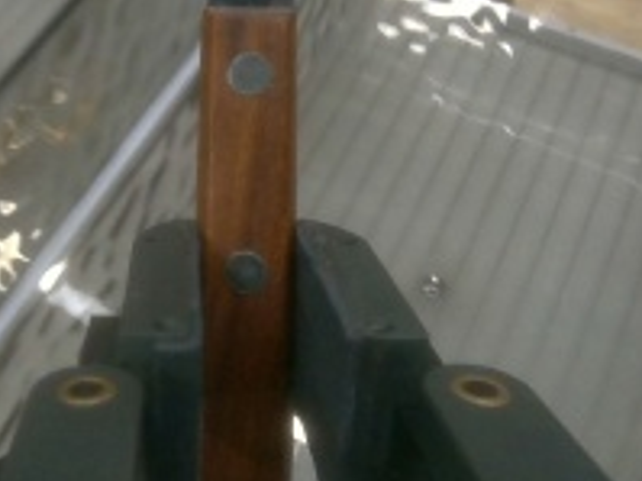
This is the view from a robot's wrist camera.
**Question:** Do you think the spot at pixel (462,376) or the spot at pixel (417,285) is closer to the camera? Answer in a sentence.
**Answer:** That would be the spot at pixel (462,376).

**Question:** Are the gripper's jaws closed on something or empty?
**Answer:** The jaws are closed on a wooden handle.

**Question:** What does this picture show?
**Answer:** A dark gripper holds a brown wooden handle with metal rivets above a shiny, ridged grey surface.

**Question:** depth from camera for the point at (243,214)
In cm, please. Answer in a sentence.
**Answer:** The point at (243,214) sits about 8.7 centimeters away.

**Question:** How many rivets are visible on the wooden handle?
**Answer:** Two rivets are visible on the handle.

**Question:** Of the spot at pixel (446,143) and the spot at pixel (162,146), which one is farther from the camera? Answer in a sentence.
**Answer:** The spot at pixel (446,143) lies farther out.

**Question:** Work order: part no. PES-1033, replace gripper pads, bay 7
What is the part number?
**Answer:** PES-1033

